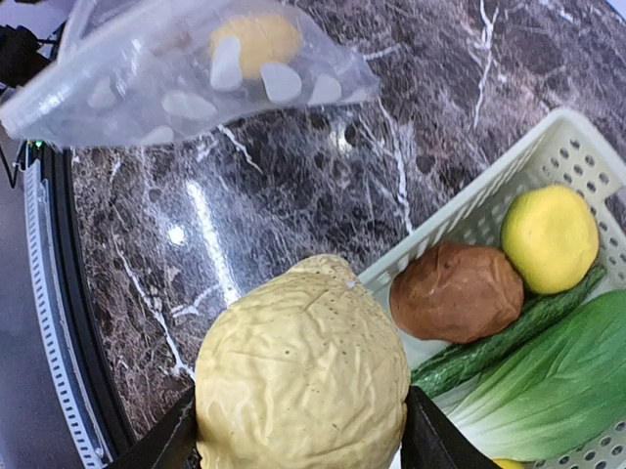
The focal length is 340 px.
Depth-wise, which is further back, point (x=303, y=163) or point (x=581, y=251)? Point (x=303, y=163).
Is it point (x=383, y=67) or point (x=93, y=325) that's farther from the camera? Point (x=93, y=325).
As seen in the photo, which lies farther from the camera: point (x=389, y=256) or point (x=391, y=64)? Point (x=391, y=64).
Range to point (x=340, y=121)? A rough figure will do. Approx. 0.28 metres.
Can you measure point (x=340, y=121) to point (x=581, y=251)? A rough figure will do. Approx. 0.21 metres.
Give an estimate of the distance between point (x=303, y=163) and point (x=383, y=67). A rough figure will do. Approx. 0.12 metres.
